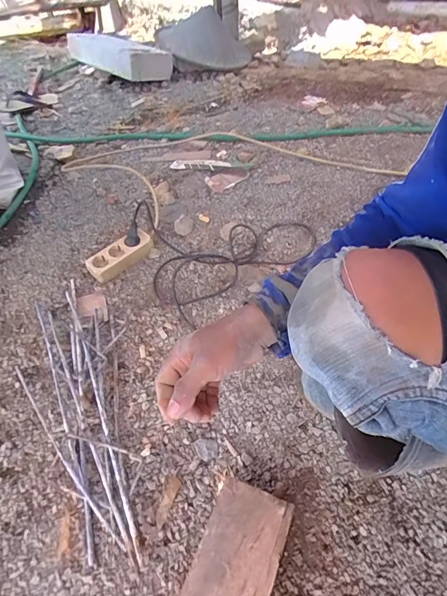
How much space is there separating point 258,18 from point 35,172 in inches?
78.93

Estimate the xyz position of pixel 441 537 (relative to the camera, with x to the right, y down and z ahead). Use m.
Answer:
(0.287, 0.315, 0.493)

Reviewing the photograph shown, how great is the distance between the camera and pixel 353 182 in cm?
103.7

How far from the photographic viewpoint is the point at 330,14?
2.310 m

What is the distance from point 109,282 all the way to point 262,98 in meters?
1.102

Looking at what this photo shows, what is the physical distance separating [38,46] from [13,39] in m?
0.144

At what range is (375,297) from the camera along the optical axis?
0.819 ft

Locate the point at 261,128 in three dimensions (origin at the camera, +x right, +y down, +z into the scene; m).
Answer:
(0.132, -0.596, 1.317)

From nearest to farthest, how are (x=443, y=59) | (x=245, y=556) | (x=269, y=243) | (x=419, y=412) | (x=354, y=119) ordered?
(x=419, y=412), (x=245, y=556), (x=269, y=243), (x=354, y=119), (x=443, y=59)

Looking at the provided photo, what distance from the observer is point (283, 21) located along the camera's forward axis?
7.336 ft

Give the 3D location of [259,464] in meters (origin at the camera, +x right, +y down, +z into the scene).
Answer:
(0.055, 0.255, 0.573)

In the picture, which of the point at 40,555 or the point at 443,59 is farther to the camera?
the point at 443,59

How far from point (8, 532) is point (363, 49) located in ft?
8.696

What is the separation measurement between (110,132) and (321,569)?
139.0 centimetres

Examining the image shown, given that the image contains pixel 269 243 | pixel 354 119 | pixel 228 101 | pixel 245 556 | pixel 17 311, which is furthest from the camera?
pixel 228 101

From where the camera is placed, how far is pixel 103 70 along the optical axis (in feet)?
5.709

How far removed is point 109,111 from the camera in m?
1.530

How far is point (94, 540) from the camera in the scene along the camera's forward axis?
518 mm

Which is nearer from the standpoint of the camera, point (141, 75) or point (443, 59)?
point (141, 75)

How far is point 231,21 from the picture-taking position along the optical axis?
200.0 cm

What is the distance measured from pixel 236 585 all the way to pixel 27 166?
4.047 ft

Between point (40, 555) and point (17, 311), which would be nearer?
point (40, 555)

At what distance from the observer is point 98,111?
1525 mm
